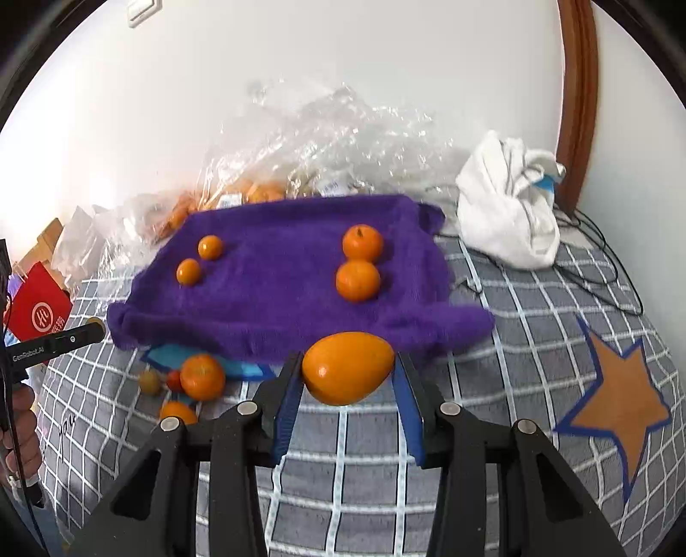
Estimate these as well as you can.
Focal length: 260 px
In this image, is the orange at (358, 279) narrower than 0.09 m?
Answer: yep
